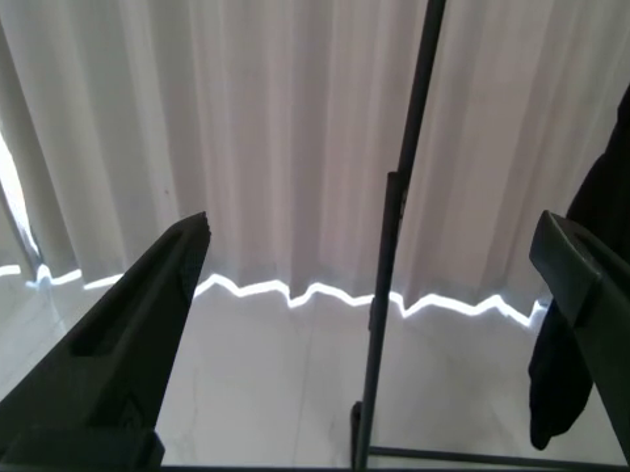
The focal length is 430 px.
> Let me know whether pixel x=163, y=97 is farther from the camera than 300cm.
No.
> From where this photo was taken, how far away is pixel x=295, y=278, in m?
About 1.497m.
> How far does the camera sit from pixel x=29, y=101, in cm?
About 125.5cm.
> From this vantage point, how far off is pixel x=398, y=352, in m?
About 1.314m.
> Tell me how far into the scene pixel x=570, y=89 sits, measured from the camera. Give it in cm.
About 114.2cm.
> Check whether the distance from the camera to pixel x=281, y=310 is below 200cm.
Yes.
